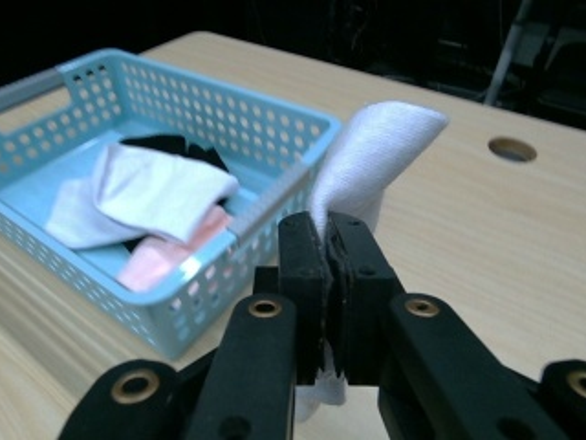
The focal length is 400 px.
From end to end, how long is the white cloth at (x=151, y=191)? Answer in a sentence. The object referred to as the white cloth at (x=151, y=191) is roughly 15.6 centimeters long.
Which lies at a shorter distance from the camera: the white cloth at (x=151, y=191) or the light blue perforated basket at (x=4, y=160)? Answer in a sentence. Between the white cloth at (x=151, y=191) and the light blue perforated basket at (x=4, y=160), the one more in the foreground is the white cloth.
